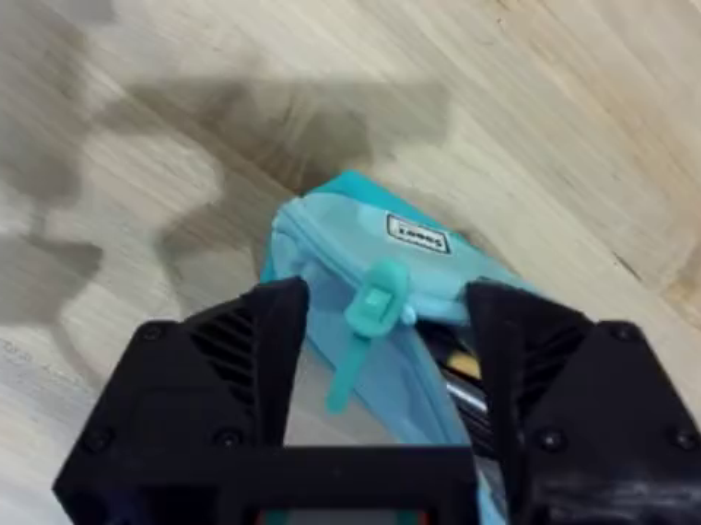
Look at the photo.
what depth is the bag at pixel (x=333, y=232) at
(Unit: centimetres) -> roughly 23.0 centimetres
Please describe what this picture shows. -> A black two-jawed gripper is positioned over a partly open light blue zippered pouch that lies on a pale wood-grain surface and has some items inside.
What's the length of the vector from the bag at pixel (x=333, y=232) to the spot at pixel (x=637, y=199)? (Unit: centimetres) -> roughly 20.1 centimetres
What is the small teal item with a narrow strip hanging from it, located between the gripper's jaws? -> It is a zipper pull.
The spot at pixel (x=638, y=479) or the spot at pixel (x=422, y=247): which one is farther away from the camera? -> the spot at pixel (x=422, y=247)
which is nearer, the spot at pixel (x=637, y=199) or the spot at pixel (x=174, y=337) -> the spot at pixel (x=174, y=337)
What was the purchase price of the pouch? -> The price of the pouch cannot be determined from the photo.
